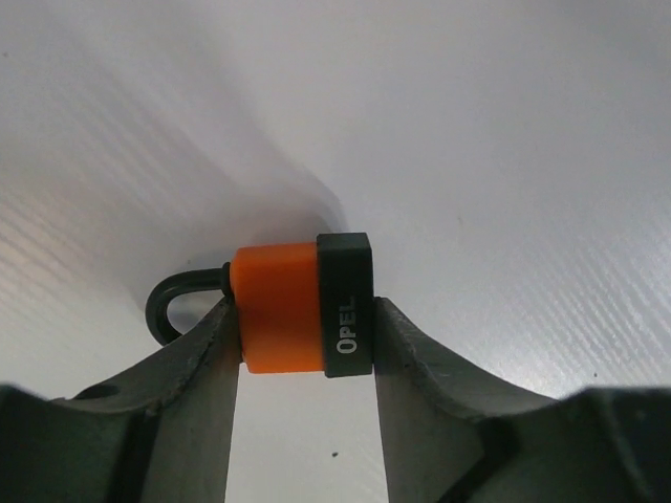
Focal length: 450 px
Prompt: At what distance from the camera does the surface at (479, 408) appear, in inches?
Response: 2.4

Prompt: From the camera, how far is the surface at (87, 159), in inches?
Response: 5.2

Prompt: For the log: distance between the surface at (474, 465) and the surface at (497, 153), in inches?
Response: 4.5

Prompt: I need to know which of the surface at (497, 153) and the surface at (474, 465) is farther from the camera.
Response: surface at (497, 153)

Prompt: Report the point-to-point distance between the surface at (283, 156) and the surface at (87, 159). I need it in inches.
Response: 2.3

Prompt: If I drew a straight line from the surface at (161, 466) to the surface at (570, 279), how long would it be, in inches?
Response: 6.0

